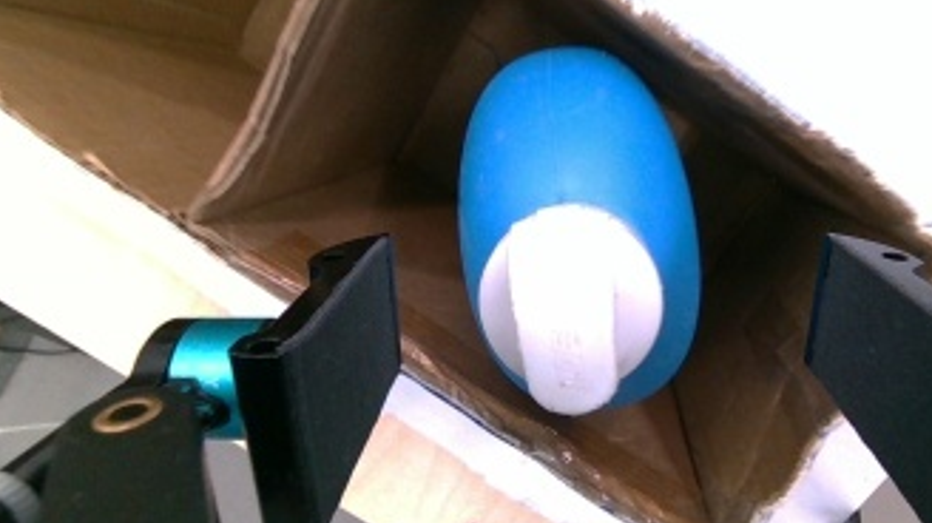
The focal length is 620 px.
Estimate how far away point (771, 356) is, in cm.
19.1
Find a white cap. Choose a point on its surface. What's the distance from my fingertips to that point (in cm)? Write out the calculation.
Where the fingertips would meet: pixel (604, 302), depth ≈ 11.4 cm
White cap: pixel (569, 297), depth ≈ 9.8 cm
Ahead = object depth - fingertip depth = 9.8 - 11.4 = -1.6 cm
Right of the fingertips ≈ -0.7 cm
Down from the fingertips ≈ -0.2 cm
Straight-line distance = √(ahead² + right² + down²) = √((-1.6)² + (-0.7)² + (-0.2)²) = 1.8 cm
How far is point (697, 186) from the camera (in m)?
0.290
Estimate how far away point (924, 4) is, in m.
0.266
